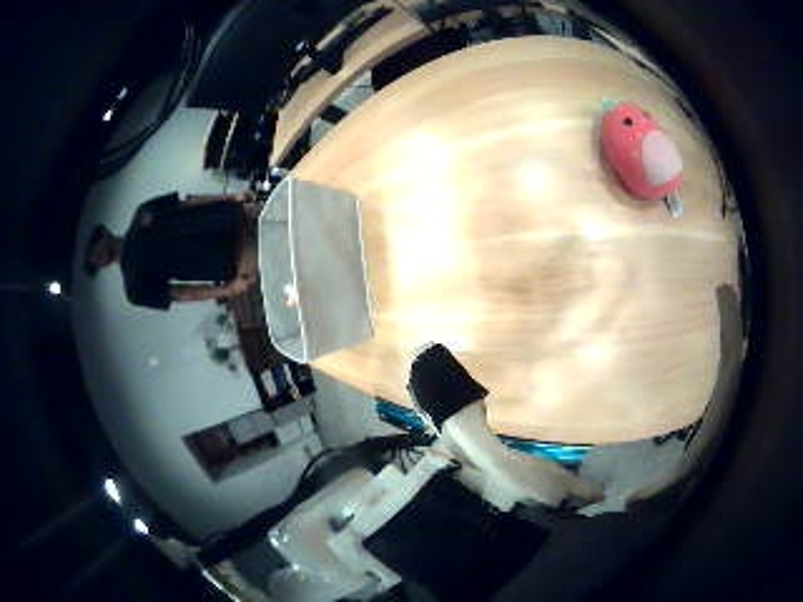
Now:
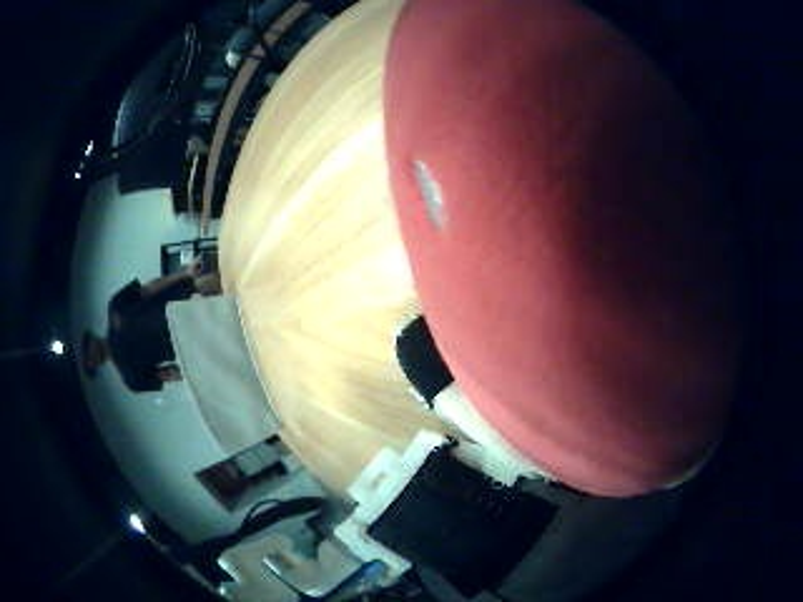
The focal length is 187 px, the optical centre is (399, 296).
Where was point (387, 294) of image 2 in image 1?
[581, 166]
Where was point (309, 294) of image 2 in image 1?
[537, 164]
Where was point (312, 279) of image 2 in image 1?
[540, 158]
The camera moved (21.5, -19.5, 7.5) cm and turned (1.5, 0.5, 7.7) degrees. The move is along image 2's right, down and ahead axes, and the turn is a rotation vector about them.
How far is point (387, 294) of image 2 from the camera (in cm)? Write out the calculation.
In image 1: (581, 166)
Lens distortion: too large to triangulate
Depth ≈ 7.3 cm
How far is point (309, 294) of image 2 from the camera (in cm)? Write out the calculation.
In image 1: (537, 164)
Lens distortion: too large to triangulate
Depth ≈ 11.1 cm
